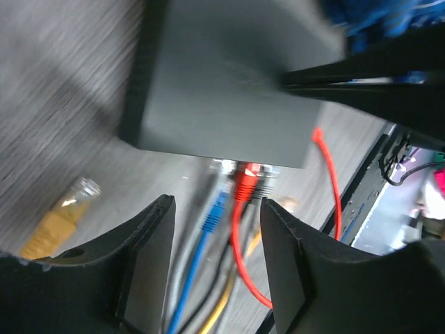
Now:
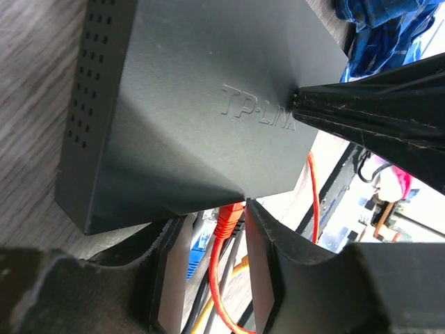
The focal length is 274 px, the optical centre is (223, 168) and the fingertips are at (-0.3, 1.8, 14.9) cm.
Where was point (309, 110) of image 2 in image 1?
[301, 85]
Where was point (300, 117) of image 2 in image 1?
[294, 92]
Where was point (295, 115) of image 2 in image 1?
[289, 90]
